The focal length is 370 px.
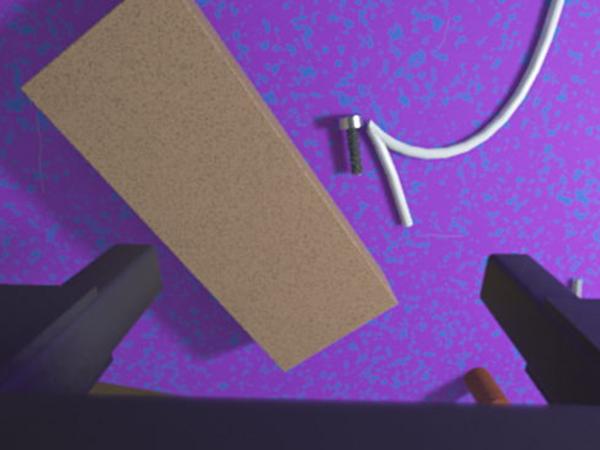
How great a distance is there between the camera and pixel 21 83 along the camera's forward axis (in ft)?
0.737

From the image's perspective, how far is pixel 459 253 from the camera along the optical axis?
0.855ft

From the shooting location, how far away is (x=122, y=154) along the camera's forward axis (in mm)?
192

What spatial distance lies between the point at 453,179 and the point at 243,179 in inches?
5.50

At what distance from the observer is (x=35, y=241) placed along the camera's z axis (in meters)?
0.256

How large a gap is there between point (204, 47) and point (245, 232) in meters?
0.091

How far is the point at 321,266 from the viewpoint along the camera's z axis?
8.39 inches

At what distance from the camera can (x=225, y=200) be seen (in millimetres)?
200

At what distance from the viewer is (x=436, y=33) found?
21.5cm

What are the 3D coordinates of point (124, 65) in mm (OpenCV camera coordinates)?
(-80, -73, 179)

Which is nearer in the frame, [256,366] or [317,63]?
[317,63]

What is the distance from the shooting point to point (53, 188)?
24.4 cm

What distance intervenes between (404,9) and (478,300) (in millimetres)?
205

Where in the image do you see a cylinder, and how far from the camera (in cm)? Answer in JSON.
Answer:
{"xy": [484, 386], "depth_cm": 27.5}

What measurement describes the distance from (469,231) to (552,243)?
0.212 ft

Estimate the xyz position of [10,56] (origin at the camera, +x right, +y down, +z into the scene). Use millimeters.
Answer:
(-159, -93, 220)

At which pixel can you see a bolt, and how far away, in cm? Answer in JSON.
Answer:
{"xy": [352, 139], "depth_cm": 22.4}

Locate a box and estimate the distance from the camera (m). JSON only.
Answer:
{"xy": [211, 171], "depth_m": 0.195}
